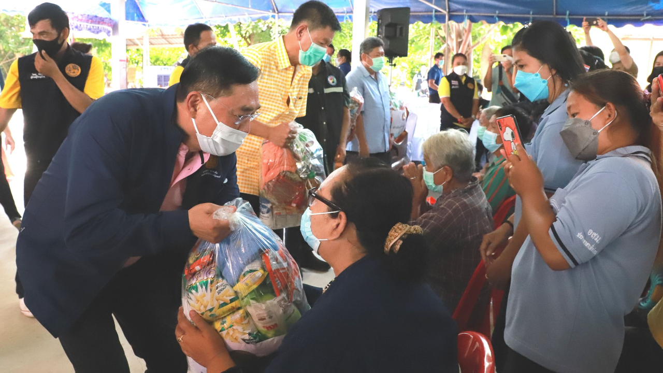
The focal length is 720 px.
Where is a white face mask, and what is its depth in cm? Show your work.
Location: (219, 137)
Opposite edges: (191, 118), (236, 149)
Span in the image = sqrt((236 - 191)^2 + (149 - 118)^2) = 55 px
True span ≈ 14.0 cm
Depth = focal length * true span / span in the image = 720 * 14.0 / 55 = 183.3 cm
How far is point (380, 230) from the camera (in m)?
1.565
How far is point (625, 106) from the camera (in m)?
1.761
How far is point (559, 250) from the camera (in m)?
1.687
